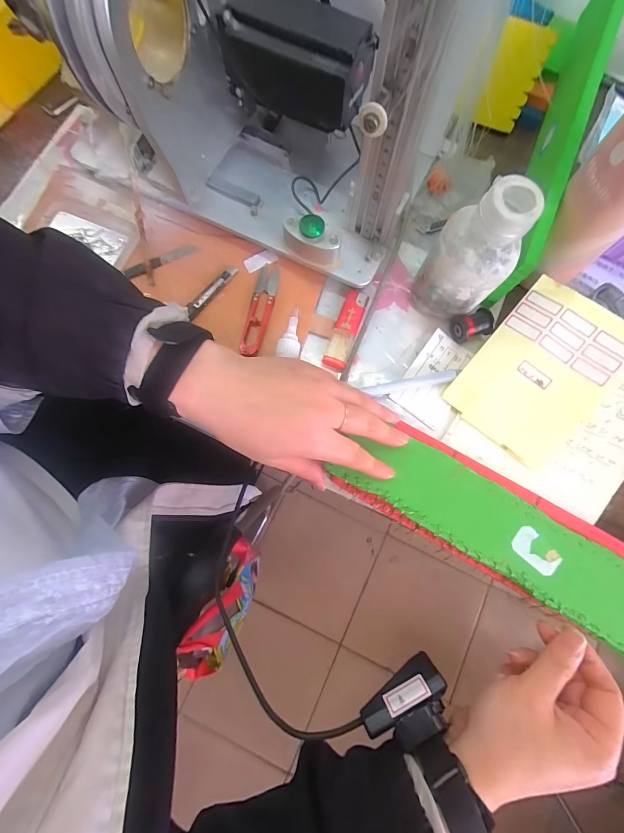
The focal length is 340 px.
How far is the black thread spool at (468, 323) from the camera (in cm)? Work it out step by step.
Endpoints: (449, 332), (494, 318)
Physical size ≈ 4.6 cm
Size in the image = sqrt((494 - 449)^2 + (332 - 318)^2) = 47 px
Depth = focal length * physical size / size in the image = 340 * 4.6 / 47 = 33.3 cm
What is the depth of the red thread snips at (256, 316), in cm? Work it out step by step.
Endpoints: (272, 264), (248, 356)
Physical size ≈ 9.8 cm
Size in the image = sqrt((272 - 248)^2 + (356 - 264)^2) = 95 px
Depth = focal length * physical size / size in the image = 340 * 9.8 / 95 = 35.1 cm
